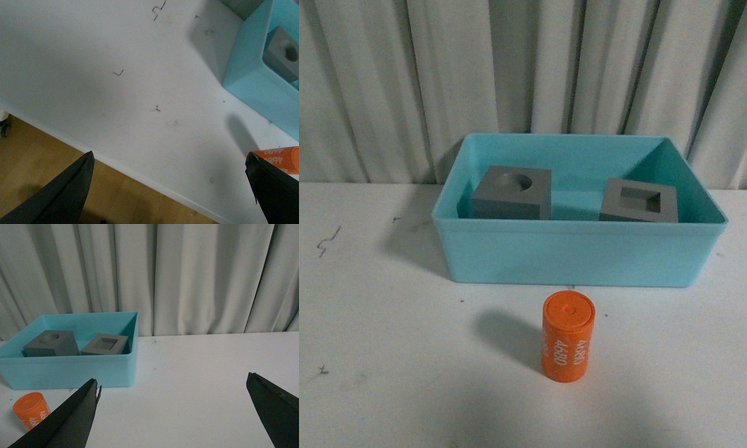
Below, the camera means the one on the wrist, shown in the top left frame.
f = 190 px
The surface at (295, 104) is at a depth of 340 mm.
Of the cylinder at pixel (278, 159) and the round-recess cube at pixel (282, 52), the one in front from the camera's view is the cylinder.
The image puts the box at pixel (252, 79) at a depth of 337 mm.
